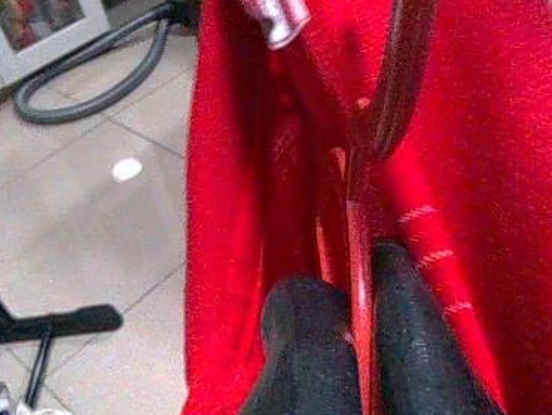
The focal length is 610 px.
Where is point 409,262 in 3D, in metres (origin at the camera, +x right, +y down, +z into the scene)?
(0.018, 0.008, 0.081)

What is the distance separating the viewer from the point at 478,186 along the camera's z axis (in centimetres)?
9.4

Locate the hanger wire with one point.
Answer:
(396, 64)

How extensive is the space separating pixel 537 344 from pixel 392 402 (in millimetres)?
25

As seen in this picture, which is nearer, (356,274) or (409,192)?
(356,274)

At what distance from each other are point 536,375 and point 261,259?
3.98 inches

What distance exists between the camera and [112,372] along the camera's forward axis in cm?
97.9

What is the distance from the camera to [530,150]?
0.086 meters

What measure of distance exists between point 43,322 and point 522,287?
105.9 cm

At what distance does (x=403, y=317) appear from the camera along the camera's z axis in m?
0.071

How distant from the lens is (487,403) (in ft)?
0.207

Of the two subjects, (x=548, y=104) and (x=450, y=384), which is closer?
(x=450, y=384)

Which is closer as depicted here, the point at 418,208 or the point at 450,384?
the point at 450,384

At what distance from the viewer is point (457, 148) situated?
0.099 metres

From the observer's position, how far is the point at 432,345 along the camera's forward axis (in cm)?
6.7

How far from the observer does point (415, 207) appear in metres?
0.103

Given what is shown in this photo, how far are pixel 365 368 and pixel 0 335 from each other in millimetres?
1100

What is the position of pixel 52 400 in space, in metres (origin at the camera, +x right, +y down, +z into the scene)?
(-0.354, 0.308, 0.956)
